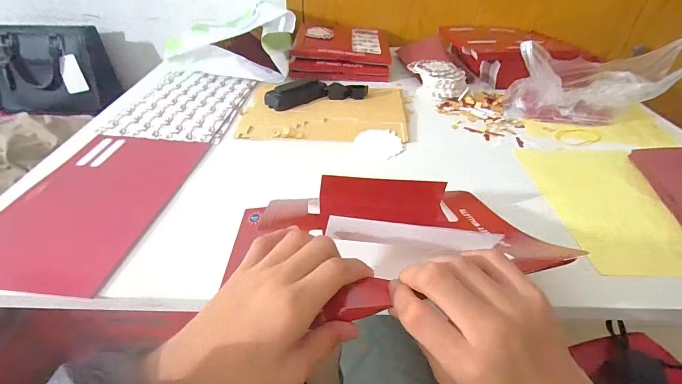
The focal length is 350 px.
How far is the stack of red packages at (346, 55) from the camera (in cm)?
72.5
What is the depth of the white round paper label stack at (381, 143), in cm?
50.4
